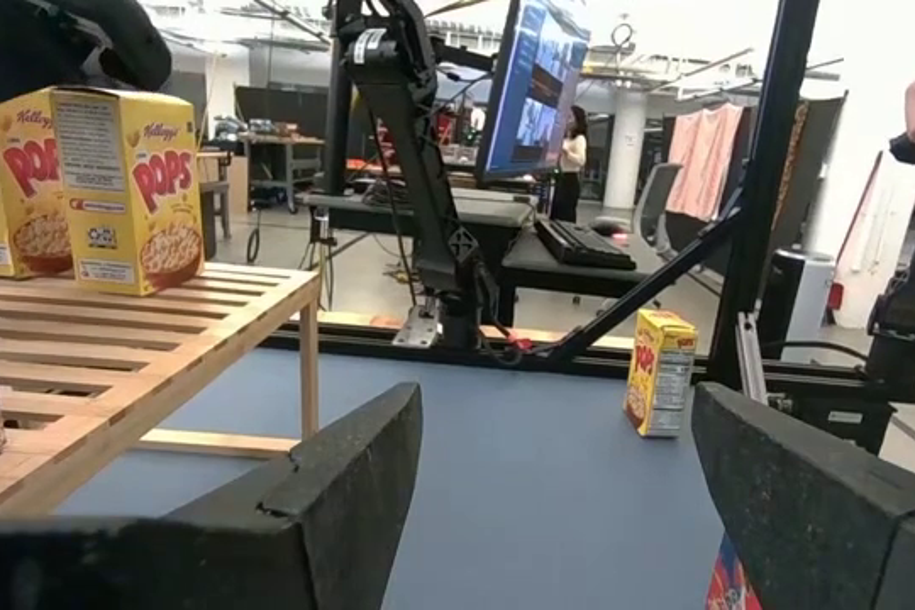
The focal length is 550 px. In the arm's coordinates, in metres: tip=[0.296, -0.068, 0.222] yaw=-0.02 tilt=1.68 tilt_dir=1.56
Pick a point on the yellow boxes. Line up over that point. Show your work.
Yellow boxes: pixel (124, 161)
Spot straight below the gripper: below the picture
Offset right in the picture ≈ -0.242 m
Offset up in the picture ≈ 0.228 m
Picture right, in the arm's axes = (cos(yaw), sin(yaw)) = (cos(-0.02), sin(-0.02)) = (1.000, -0.020)
Picture up, in the arm's axes = (-sin(yaw), cos(yaw)) = (0.020, 1.000)
Move = offset right × picture right + offset up × picture up = -0.242 × (1.000, -0.020) + 0.228 × (0.020, 1.000) = (-0.237, 0.233) m
New position = tip + move = (0.296, -0.068) + (-0.237, 0.233) = (0.059, 0.165) m
Distance to move = √((-0.237)² + 0.233²) = 0.332 m
Lined up before moving (within 0.02 m)? 0.332 ≥ 0.02, so no
